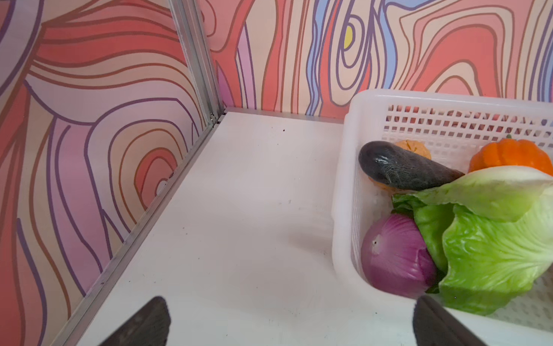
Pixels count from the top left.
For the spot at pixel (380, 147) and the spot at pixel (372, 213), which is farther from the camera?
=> the spot at pixel (372, 213)
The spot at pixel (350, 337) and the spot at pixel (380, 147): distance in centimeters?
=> roughly 17.8 centimeters
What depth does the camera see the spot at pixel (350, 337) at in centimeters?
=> roughly 24.1 centimeters
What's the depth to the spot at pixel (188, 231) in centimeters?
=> roughly 33.6 centimeters
